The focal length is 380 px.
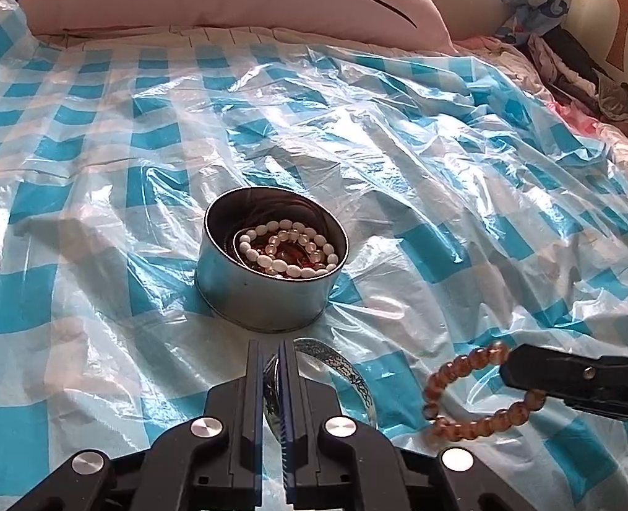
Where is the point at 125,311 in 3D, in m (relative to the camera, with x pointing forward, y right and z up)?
(0.212, -0.115, -0.035)

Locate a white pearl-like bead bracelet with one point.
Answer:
[288,253]

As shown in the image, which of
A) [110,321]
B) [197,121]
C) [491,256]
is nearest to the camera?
[110,321]

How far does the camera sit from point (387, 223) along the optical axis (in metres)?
0.338

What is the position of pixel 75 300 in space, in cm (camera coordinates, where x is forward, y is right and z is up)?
(20.8, -15.1, -2.9)

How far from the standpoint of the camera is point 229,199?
10.36 inches

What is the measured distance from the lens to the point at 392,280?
297 millimetres

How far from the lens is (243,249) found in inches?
10.10

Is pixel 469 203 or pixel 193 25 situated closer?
pixel 469 203

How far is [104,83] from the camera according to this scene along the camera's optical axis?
50.8 centimetres

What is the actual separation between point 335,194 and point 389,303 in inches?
4.88

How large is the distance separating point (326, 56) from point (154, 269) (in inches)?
26.11

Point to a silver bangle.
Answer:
(345, 371)

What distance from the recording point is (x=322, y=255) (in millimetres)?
269

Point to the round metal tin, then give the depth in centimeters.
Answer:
[272,280], 21.3 centimeters

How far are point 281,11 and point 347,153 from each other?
579 millimetres

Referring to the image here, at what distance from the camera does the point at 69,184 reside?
288 millimetres

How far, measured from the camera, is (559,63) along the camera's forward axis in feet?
3.472

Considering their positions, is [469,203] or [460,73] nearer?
[469,203]

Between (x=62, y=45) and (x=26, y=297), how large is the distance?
69.2 centimetres
